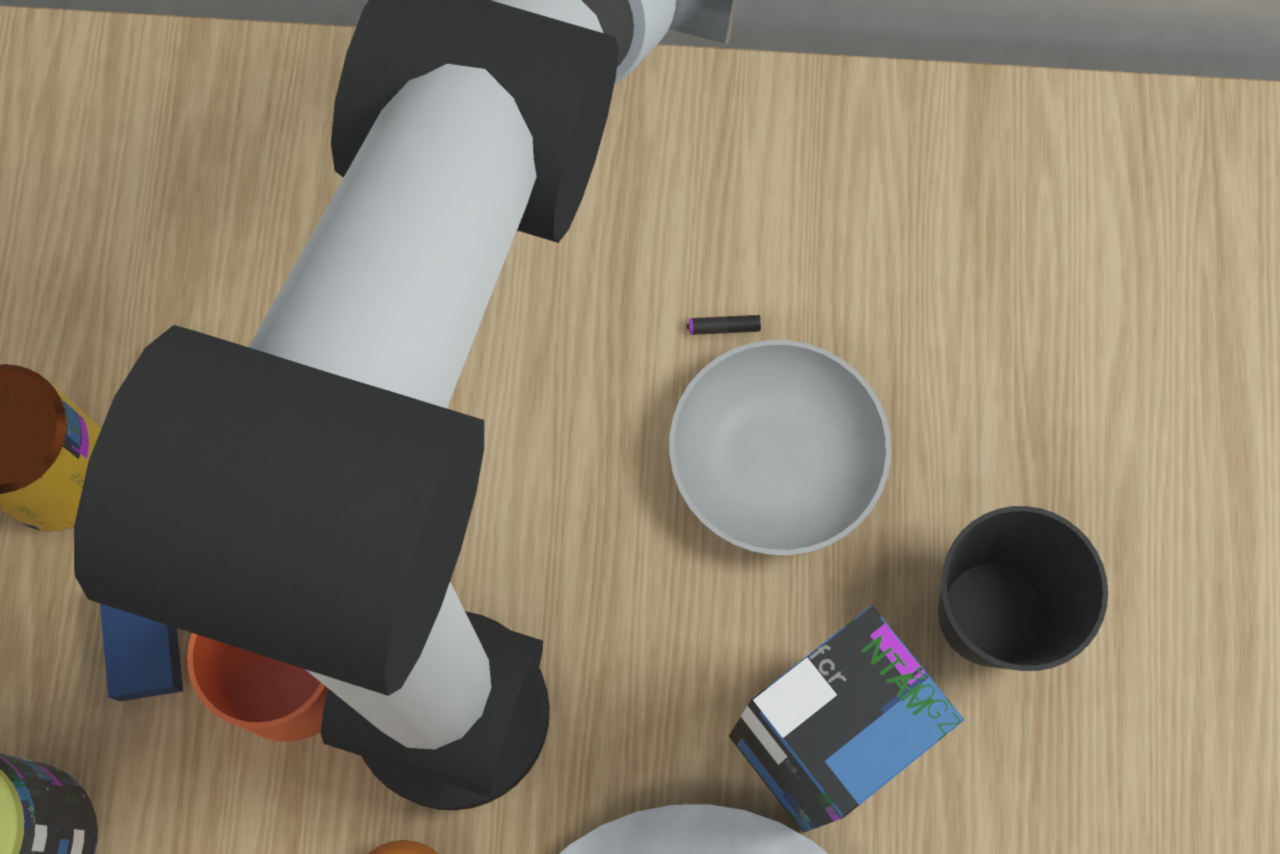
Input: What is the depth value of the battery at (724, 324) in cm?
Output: About 110.7 centimeters.
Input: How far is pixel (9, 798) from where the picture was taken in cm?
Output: About 90.8 centimeters.
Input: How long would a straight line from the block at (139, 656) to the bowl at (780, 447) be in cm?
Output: About 39.7 centimeters.
